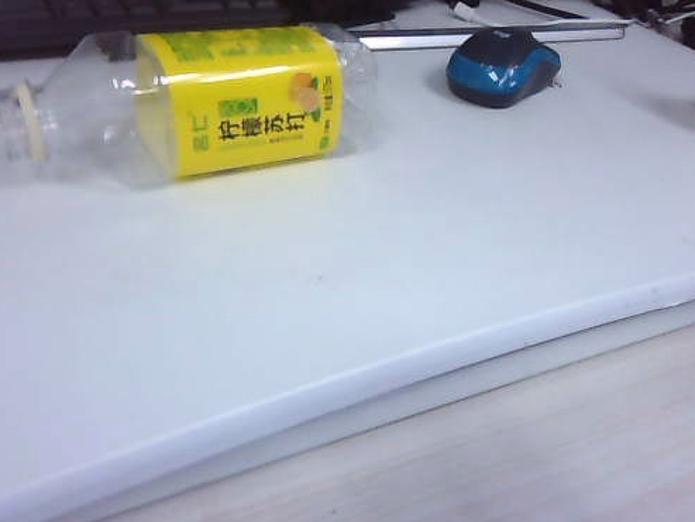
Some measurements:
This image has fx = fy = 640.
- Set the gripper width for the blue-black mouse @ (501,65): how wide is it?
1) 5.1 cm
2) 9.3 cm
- 1) 5.1 cm
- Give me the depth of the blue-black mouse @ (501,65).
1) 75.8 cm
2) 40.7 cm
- 2) 40.7 cm
